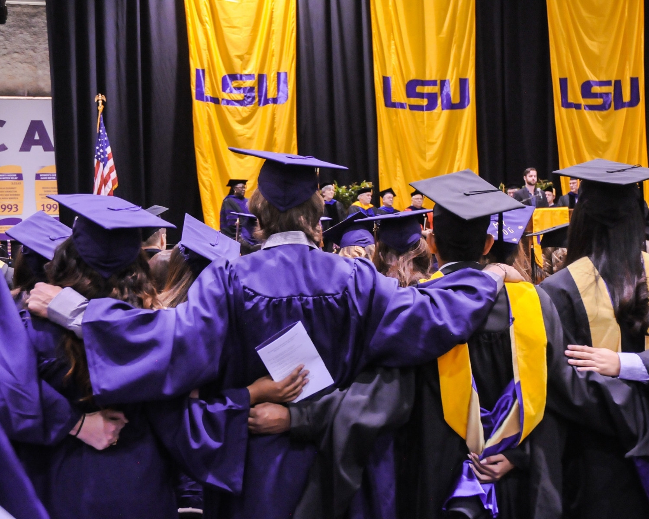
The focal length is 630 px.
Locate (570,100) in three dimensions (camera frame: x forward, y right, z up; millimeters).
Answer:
(11938, 4670, 3024)

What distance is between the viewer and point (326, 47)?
459 inches

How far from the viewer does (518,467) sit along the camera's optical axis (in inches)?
76.7

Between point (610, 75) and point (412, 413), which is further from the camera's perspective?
point (610, 75)

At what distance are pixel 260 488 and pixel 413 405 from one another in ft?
1.77

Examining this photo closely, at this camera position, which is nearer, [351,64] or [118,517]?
[118,517]

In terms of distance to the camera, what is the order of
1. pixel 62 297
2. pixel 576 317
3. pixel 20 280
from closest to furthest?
pixel 62 297 < pixel 576 317 < pixel 20 280

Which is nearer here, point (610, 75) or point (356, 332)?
point (356, 332)

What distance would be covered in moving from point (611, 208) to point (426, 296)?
2.48 feet

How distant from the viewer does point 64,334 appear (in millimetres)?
1791

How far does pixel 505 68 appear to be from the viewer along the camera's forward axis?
1255 centimetres

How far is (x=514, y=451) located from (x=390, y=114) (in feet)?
33.5

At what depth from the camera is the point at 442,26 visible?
11477 mm

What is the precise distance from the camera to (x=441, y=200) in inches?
78.9

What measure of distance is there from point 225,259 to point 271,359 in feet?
1.10

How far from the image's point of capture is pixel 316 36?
38.0 feet

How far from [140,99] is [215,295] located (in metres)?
9.98

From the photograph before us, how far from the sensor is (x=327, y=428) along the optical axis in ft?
6.17

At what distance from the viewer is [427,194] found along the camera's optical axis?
207 cm

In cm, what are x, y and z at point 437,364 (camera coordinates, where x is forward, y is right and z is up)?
(193, 35, -32)

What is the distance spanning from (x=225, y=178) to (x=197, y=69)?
1934mm

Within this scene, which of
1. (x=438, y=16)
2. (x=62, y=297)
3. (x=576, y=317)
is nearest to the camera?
(x=62, y=297)

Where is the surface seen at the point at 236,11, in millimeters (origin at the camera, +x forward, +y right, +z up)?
(10695, -1493, 4228)
